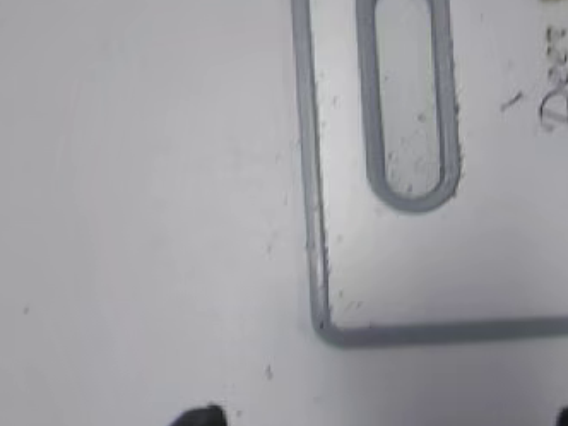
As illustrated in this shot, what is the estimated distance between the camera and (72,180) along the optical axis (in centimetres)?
38.1

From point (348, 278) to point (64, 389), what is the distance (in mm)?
133

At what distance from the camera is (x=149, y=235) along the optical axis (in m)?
0.38

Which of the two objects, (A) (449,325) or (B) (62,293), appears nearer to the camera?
(A) (449,325)

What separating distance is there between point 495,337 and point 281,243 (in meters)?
0.10

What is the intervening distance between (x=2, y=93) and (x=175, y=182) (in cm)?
8.5

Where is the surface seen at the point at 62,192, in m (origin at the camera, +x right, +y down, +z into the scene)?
(-0.096, -0.009, 0.381)

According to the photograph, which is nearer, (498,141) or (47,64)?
(498,141)

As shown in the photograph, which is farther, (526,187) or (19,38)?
(19,38)

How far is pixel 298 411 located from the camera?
1.189ft

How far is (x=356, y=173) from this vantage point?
1.177 feet

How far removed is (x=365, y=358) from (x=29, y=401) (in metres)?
0.15

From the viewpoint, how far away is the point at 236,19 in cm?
37.4

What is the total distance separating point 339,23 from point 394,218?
0.09 meters

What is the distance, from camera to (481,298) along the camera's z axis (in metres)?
0.35

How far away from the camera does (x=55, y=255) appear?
38.0cm

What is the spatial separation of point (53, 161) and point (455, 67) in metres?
0.18

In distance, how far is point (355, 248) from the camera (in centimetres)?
35.8

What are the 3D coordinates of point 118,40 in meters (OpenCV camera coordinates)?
(-0.071, -0.075, 0.381)

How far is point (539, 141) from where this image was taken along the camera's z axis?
34.8cm

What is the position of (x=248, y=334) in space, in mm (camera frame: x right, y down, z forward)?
(-15, 53, 367)
